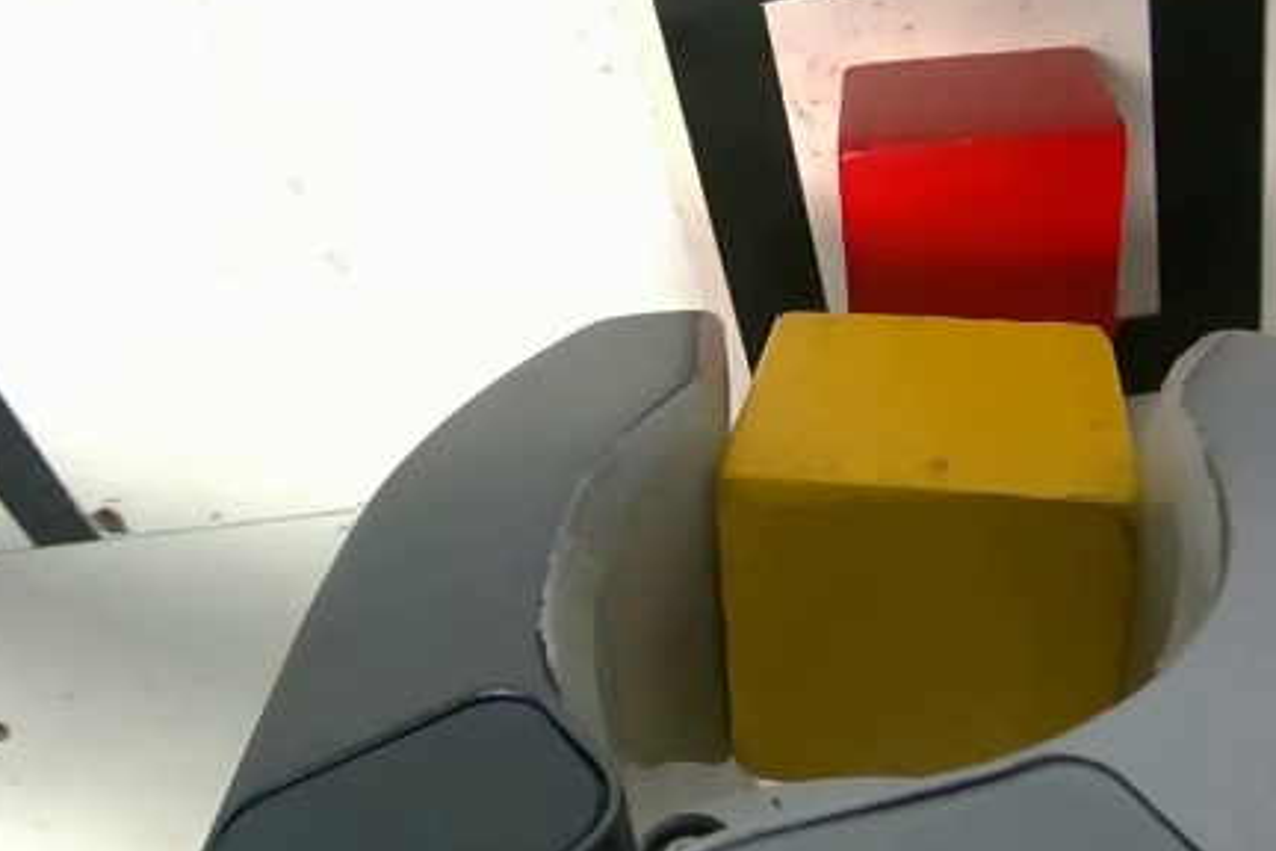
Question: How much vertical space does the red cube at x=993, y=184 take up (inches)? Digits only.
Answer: 1.6

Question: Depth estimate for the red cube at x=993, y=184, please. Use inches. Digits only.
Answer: 6.4

